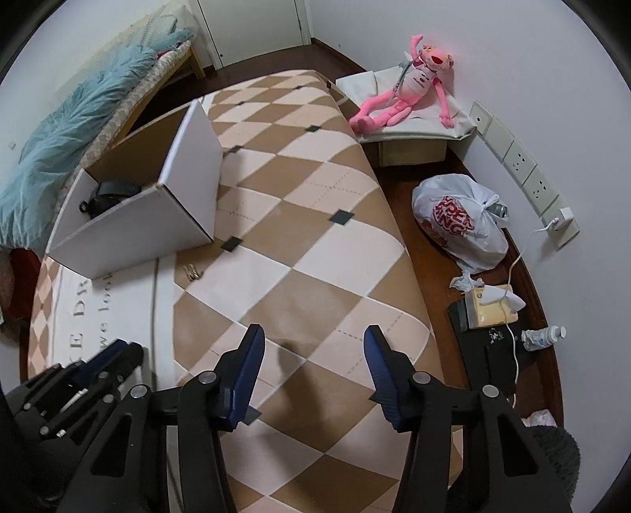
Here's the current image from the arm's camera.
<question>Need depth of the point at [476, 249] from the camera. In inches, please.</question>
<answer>19.2 inches</answer>
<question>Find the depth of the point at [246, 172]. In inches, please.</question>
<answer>8.2 inches</answer>
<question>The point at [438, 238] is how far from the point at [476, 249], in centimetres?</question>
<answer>10.7 centimetres</answer>
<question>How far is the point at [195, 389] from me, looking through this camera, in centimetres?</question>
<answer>6.3 centimetres</answer>
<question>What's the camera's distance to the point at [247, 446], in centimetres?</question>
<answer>11.8 centimetres</answer>
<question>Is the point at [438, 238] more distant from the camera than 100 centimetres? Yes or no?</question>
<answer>no</answer>
